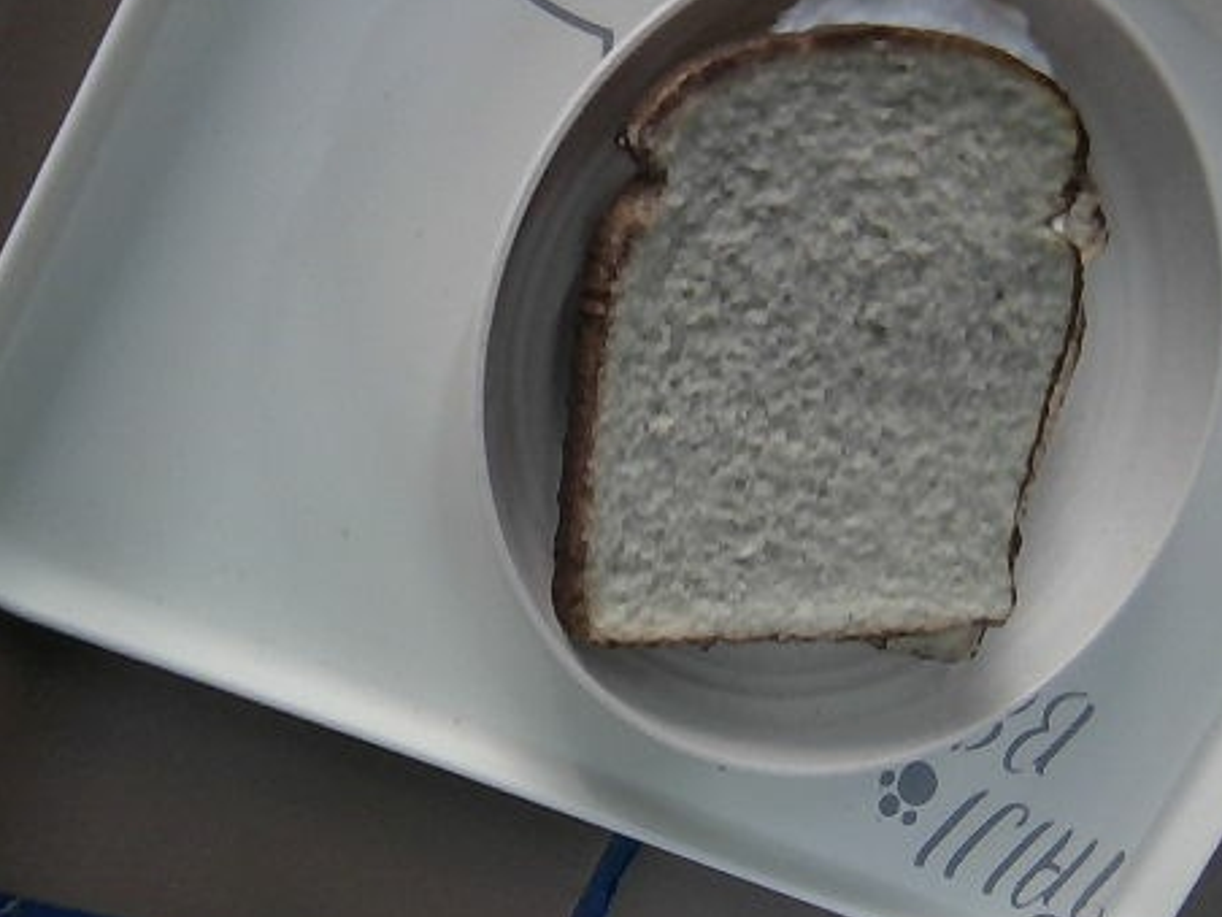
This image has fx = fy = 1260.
**How wide is the bread, so I know how far to open the claw?**
Somewhere near 10.3 centimeters.

**What depth does the camera see the bread at?**
Roughly 23.9 centimeters.

